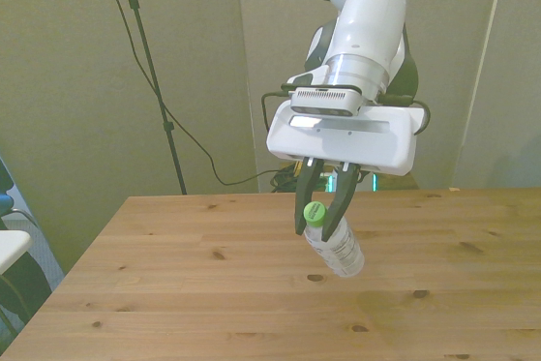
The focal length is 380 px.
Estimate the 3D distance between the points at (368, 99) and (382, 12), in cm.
11.0
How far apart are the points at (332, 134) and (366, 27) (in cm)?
13.4
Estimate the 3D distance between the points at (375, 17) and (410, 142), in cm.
16.3
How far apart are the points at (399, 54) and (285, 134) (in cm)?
25.5
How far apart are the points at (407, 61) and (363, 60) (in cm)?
17.4
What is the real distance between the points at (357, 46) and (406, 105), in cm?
9.5
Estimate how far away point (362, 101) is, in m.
0.46
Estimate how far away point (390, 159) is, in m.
0.43
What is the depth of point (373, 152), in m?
0.45
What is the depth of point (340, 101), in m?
0.47
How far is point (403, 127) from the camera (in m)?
0.43
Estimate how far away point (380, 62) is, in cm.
46.9
